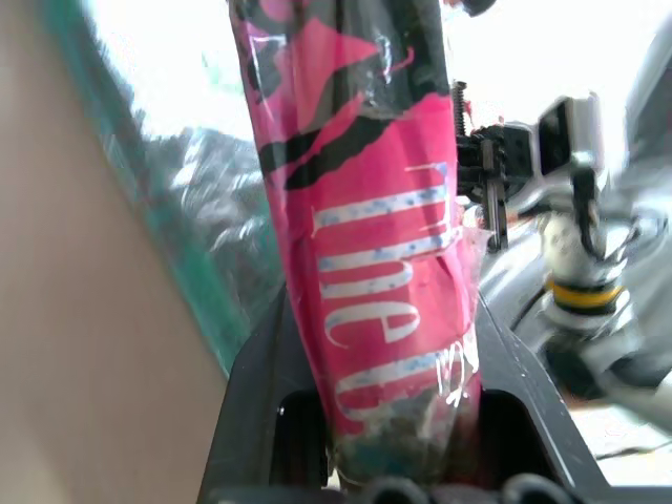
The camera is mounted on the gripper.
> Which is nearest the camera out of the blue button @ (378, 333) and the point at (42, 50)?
This photo doesn't show any blue button.
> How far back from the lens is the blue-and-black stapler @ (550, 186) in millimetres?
I don't see the blue-and-black stapler anywhere in the frame.
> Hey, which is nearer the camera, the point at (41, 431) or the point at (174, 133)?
The point at (41, 431)
